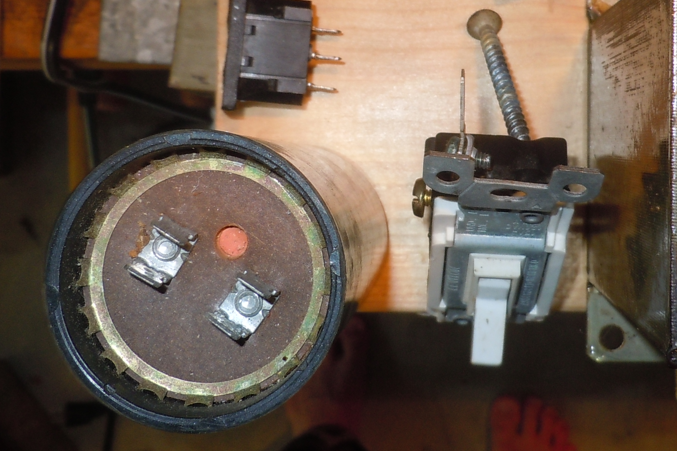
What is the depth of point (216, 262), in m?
0.206
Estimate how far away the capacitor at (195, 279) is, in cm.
23.1
